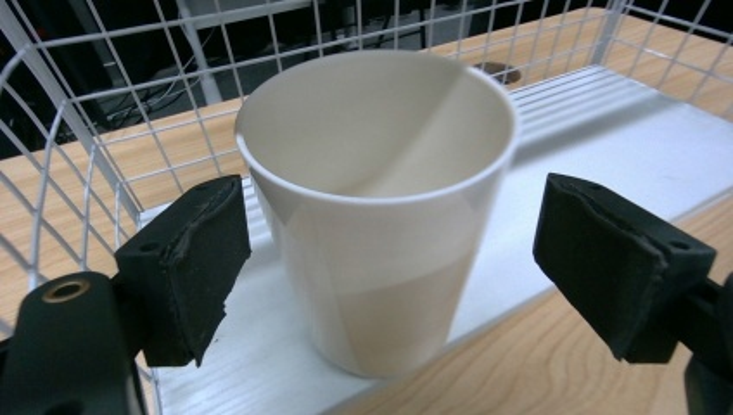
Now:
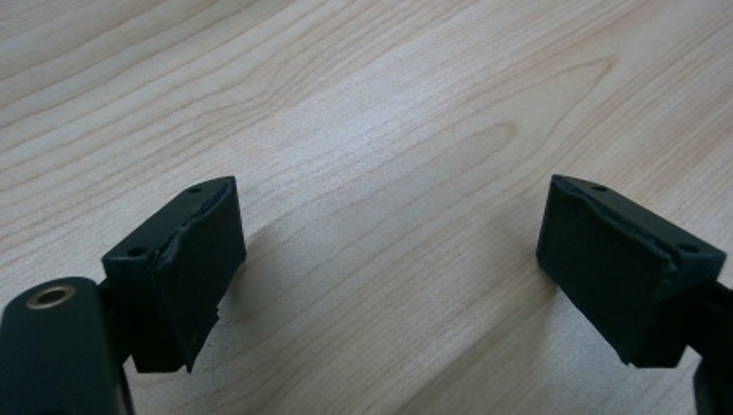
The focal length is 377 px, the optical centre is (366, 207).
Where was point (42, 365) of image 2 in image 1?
on the gripper
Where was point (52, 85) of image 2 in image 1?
out of view
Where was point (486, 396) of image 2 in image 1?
out of view
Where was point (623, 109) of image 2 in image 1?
out of view
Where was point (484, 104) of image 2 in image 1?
out of view
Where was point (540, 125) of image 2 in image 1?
out of view
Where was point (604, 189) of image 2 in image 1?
on the gripper
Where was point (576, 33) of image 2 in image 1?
out of view
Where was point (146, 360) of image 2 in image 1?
on the gripper
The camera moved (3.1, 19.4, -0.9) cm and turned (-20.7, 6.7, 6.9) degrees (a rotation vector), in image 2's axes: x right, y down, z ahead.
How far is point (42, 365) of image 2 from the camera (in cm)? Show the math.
Same point in image 1: it moves with the camera, so can't triangulate
Estimated depth ≈ 4.9 cm
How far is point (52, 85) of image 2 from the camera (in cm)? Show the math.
Same point in image 1: out of view, so can't triangulate
Estimated depth ≈ 12.4 cm
